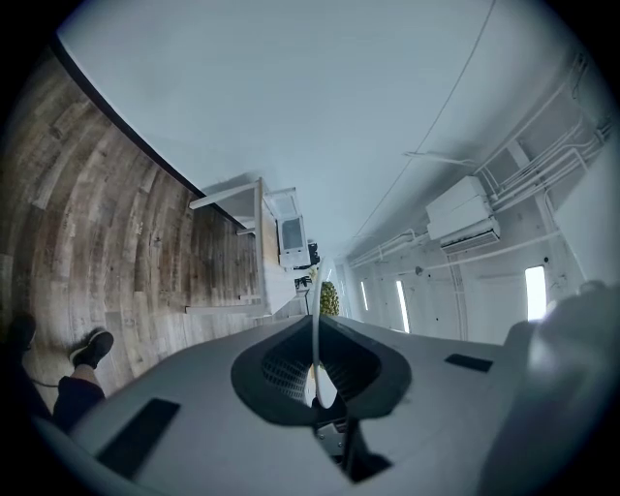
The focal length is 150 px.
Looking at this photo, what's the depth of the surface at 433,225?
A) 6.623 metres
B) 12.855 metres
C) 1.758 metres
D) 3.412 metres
C

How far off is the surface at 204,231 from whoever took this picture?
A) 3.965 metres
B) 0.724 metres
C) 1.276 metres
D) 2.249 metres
C

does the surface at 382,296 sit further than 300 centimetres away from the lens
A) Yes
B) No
A

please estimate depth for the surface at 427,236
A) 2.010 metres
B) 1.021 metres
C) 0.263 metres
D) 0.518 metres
A

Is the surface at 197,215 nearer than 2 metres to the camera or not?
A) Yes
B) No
A

